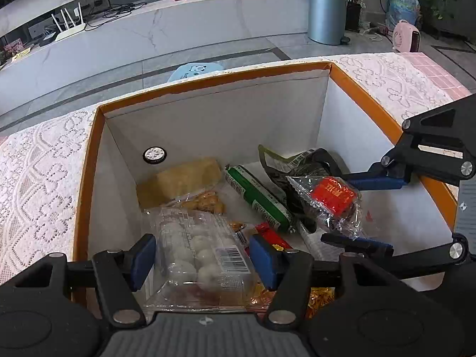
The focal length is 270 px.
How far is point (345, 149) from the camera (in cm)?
21.5
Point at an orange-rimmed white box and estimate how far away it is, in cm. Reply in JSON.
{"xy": [204, 82], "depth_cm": 20.0}
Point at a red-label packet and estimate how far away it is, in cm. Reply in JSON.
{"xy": [331, 200], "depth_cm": 15.4}
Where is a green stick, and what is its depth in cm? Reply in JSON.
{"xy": [255, 197], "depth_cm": 23.0}
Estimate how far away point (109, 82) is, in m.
1.318
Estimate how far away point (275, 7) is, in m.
1.305
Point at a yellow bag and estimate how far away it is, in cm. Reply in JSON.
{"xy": [179, 181], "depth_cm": 25.1}
